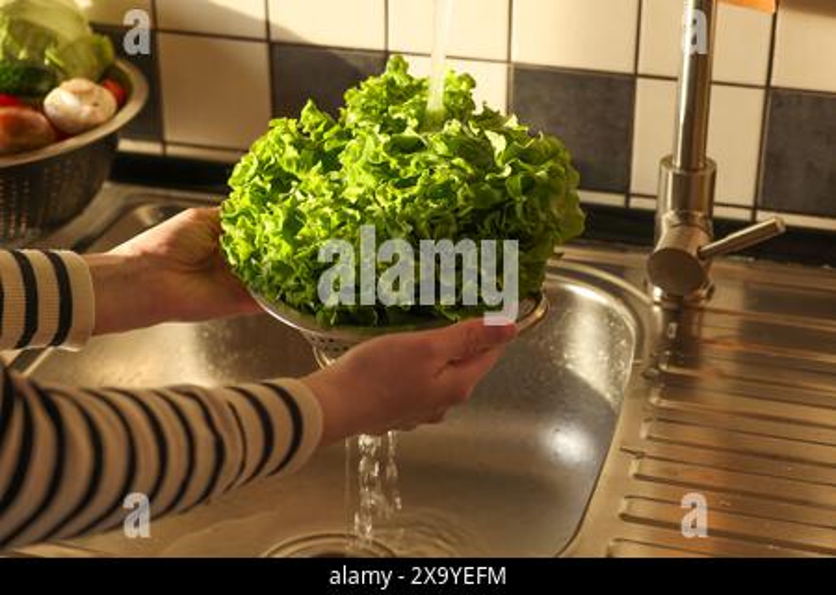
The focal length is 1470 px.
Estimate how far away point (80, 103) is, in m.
1.391
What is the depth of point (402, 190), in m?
1.092
